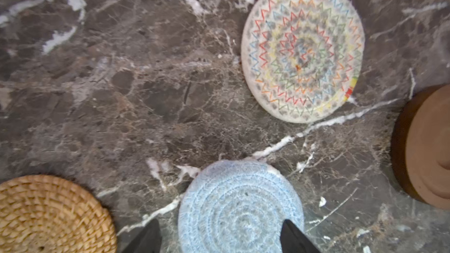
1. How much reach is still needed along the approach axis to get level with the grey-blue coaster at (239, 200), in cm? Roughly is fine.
4 cm
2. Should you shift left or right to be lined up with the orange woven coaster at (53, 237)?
Left
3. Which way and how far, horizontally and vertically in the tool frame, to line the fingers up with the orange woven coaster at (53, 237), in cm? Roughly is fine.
Left 12 cm and down 3 cm
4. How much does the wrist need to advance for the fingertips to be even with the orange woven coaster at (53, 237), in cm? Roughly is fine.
2 cm
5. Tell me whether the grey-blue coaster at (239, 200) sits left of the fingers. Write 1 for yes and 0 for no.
0
